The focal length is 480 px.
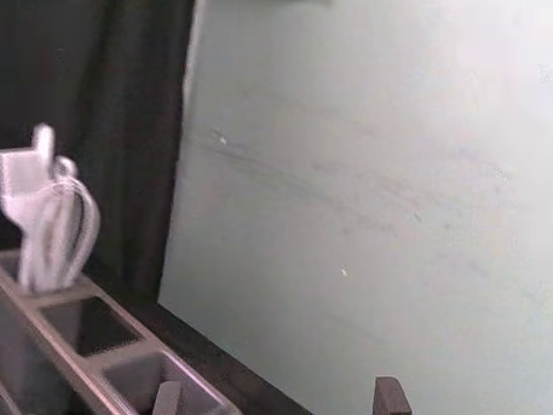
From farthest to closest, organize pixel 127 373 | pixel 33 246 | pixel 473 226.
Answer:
pixel 473 226 → pixel 33 246 → pixel 127 373

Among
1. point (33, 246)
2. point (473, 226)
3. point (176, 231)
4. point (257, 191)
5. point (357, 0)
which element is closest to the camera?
point (33, 246)

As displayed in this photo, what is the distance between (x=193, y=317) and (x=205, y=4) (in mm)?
658

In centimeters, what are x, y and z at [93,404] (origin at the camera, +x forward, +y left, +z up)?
(24.8, 9.9, -10.7)

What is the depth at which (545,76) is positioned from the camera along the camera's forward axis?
0.62m

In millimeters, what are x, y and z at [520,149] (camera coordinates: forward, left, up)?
(648, -321, 76)

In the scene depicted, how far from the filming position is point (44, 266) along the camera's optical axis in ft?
1.12

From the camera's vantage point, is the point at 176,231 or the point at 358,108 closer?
the point at 358,108

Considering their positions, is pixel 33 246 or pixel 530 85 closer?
pixel 33 246

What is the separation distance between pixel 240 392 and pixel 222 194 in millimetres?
506

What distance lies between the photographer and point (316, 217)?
83.9cm

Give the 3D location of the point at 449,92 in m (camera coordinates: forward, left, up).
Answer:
(0.691, -0.243, 0.162)

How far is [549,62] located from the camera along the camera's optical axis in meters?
0.62

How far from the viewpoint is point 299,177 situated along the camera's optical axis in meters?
0.85

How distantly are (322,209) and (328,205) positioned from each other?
0.01 metres

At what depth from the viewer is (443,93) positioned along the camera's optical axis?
69.6 centimetres

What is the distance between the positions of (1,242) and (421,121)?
0.67 m

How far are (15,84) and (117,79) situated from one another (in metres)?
0.19

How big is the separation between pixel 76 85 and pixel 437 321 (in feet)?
2.48

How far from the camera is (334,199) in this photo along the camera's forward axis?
815mm

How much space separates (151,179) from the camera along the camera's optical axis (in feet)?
3.26

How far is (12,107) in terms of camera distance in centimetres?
82.3

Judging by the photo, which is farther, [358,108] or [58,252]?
[358,108]
